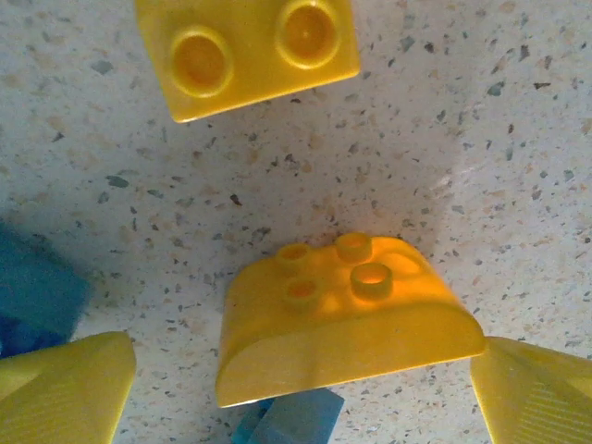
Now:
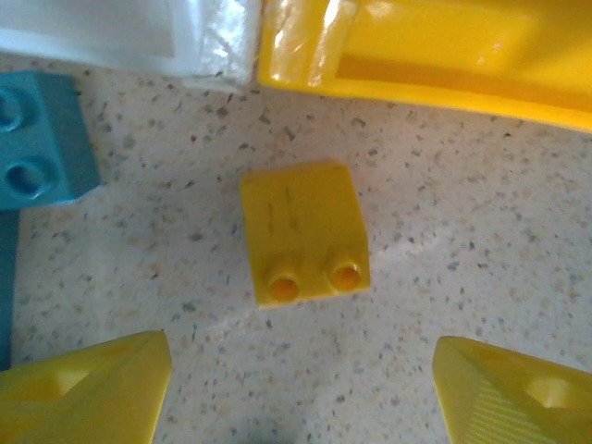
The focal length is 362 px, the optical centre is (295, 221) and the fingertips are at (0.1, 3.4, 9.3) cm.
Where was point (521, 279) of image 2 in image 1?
out of view
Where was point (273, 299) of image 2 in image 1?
[190, 89]
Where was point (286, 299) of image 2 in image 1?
[211, 85]
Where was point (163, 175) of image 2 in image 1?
out of view
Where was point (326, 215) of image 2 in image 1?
out of view
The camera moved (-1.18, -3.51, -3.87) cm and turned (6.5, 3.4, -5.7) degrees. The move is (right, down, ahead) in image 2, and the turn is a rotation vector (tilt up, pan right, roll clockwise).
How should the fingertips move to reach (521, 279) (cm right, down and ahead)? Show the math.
Same point in image 1: out of view, so can't triangulate
Depth ≈ 14.0 cm
Right of the camera = (x - centre x) × depth / focal length = (521 - 295) × 14.0 / 362 = 8.7 cm
Down from the camera = (y - centre y) × depth / focal length = (279 - 221) × 14.0 / 362 = 2.2 cm
From the fingertips = (right, down, depth) - fingertips = (8.7, 2.2, 14.0) - (0.1, 3.4, 9.3) = (8.6, -1.2, 4.7) cm
Between the fingers? no
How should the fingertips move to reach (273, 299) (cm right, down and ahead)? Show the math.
Same point in image 1: (190, 89)
Lens distortion: small
Corrected for the turn = (190, 89) rotated by (-6.5, -3.4, 5.7) degrees = (182, 121)
Parallax in y = 121 - 299 = -178 px
Pixels from centre = 121 - 221 = -100 px
Depth = (focal length × move down - pixels from centre × move ahead) / parallax = (362 × (-3.51) - (-100) × (-3.87)) / (-178) = (-1270.62 - 387) / (-178) = -1657.62 / (-178) = 9.3 cm
Right of the camera = (x - centre x) × depth / focal length = (273 - 295) × 9.3 / 362 = -0.6 cm
Down from the camera = (y - centre y) × depth / focal length = (299 - 221) × 9.3 / 362 = 2.0 cm
From the fingertips = (right, down, depth) - fingertips = (-0.6, 2.0, 9.3) - (0.1, 3.4, 9.3) = (-0.7, -1.4, 0.0) cm
Between the fingers? maybe
